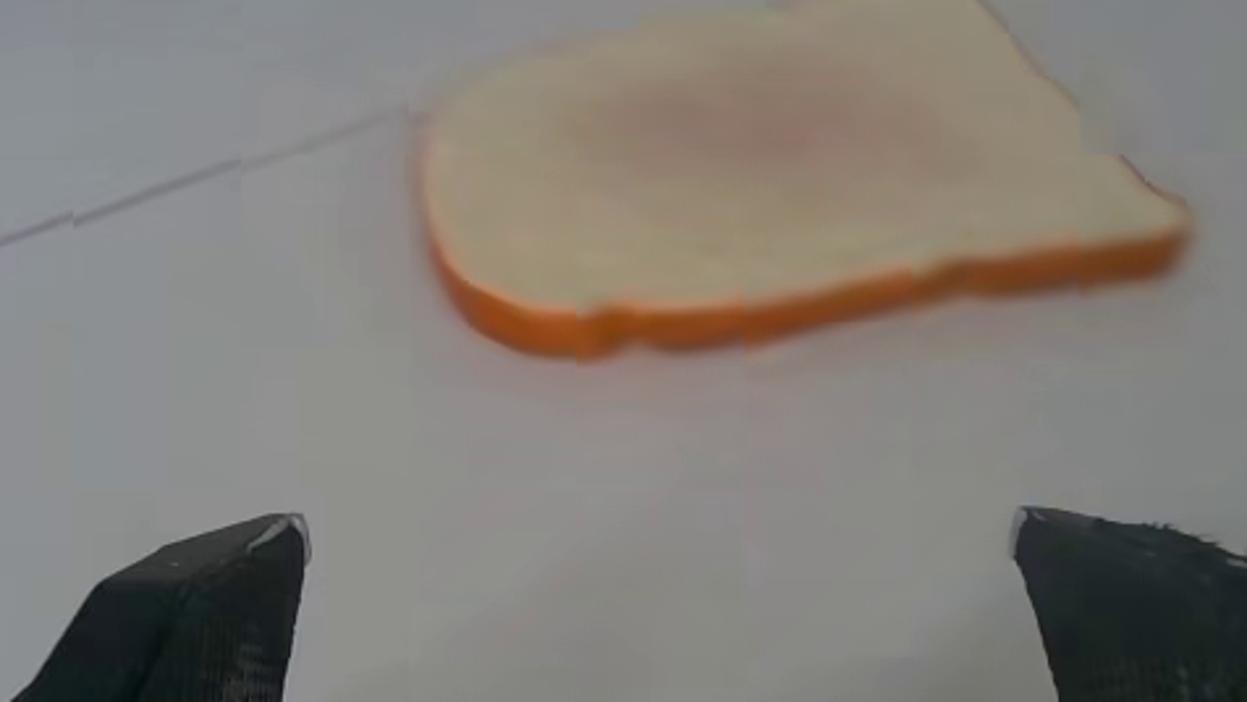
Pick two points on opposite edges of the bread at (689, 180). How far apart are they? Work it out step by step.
True size: about 13.9 cm
Endpoints: (425, 224), (1081, 116)
Apparent size = sqrt((1081 - 425)^2 + (224 - 116)^2) = 665 px
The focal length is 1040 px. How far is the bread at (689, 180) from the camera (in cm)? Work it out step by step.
Depth = focal length * true size / apparent size = 1040 * 13.9 / 665 = 21.7 cm
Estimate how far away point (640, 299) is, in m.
0.190
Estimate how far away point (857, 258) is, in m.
0.193
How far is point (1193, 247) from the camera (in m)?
0.198
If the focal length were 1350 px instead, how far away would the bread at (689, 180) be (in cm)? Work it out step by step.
Depth = focal length * true size / apparent size = 1350 * 13.9 / 665 = 28.2 cm
